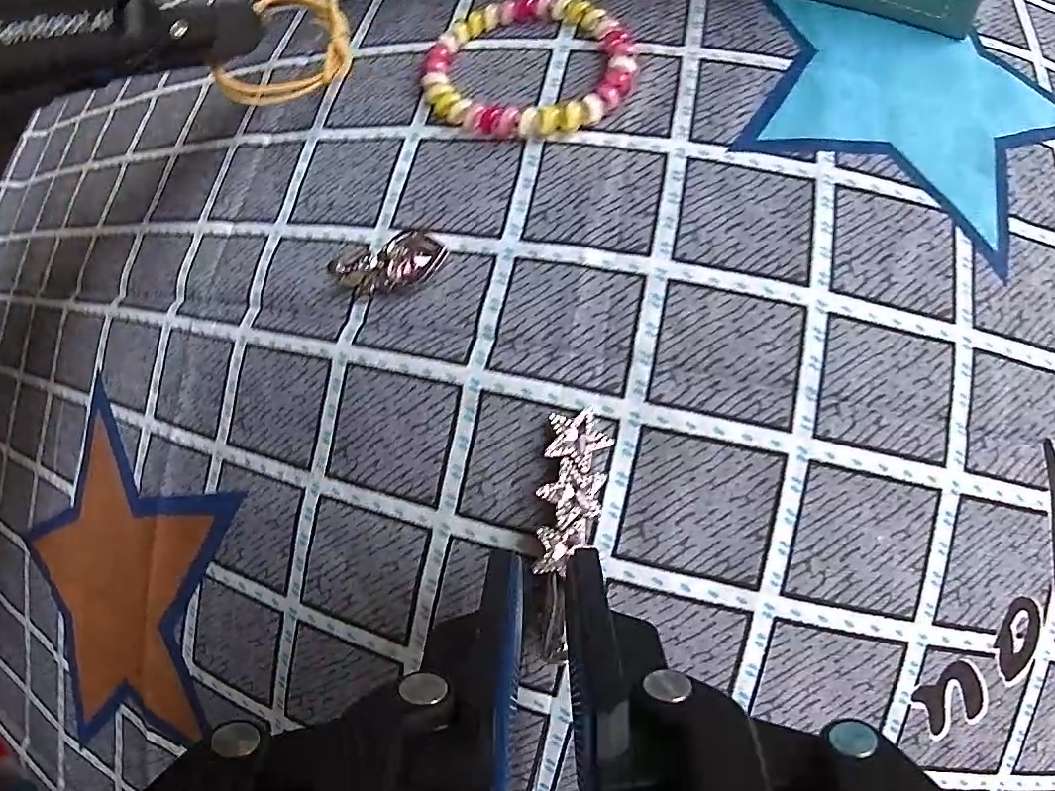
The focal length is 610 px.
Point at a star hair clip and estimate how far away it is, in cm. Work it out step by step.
Location: (579, 441)
Edges: (541, 655), (585, 410)
Apparent span = sqrt((585 - 541)**2 + (655 - 410)**2) = 249 px
True span ~ 6.4 cm
Depth = focal length * true span / apparent span = 610 * 6.4 / 249 = 15.7 cm
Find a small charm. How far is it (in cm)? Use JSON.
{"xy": [413, 252], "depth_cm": 17.1}
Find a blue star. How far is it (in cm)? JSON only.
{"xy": [870, 83], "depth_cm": 14.8}
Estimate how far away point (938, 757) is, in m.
0.116
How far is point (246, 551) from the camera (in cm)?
17.4
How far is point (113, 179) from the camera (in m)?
0.231
